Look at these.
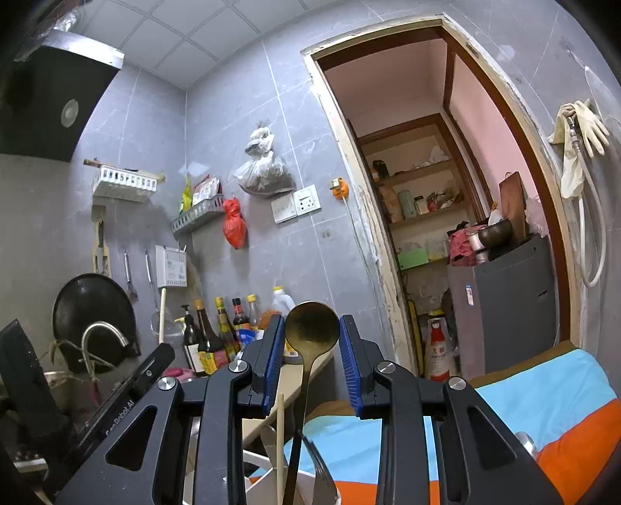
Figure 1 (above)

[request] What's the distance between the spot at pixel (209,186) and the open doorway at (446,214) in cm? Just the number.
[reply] 180.6
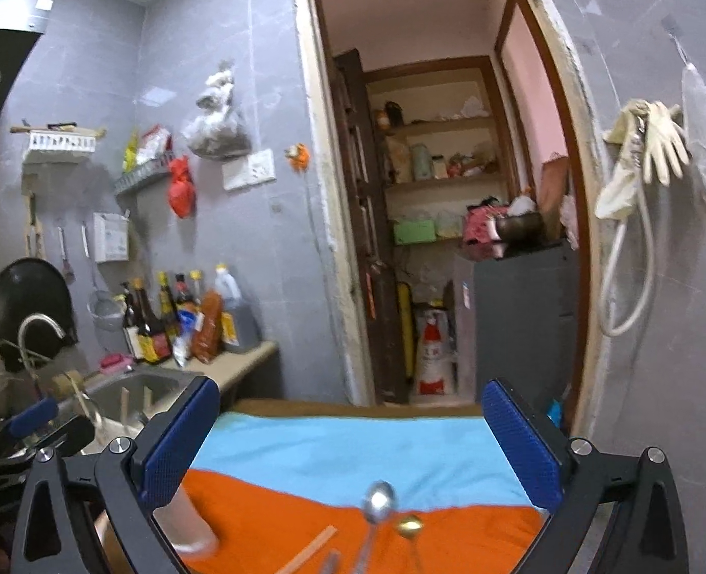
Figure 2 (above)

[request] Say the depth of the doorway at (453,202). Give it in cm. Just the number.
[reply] 194.8
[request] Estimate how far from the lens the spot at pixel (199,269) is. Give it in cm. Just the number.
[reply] 93.3
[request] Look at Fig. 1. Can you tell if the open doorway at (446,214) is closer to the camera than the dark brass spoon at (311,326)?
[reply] no
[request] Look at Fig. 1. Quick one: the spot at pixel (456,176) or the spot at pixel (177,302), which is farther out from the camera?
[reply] spot at pixel (456,176)
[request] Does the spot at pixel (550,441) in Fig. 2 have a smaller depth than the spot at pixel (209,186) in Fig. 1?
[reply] yes
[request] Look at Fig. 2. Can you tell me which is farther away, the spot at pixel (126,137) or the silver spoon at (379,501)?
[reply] spot at pixel (126,137)
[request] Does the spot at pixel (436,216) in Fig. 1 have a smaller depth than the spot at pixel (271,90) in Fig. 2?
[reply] no
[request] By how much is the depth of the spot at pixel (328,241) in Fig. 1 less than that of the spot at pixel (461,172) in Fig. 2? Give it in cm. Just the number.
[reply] 109.5
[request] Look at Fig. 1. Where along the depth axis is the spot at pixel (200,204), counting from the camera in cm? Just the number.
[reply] 82.6
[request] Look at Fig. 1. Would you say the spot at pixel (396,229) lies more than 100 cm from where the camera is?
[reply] yes
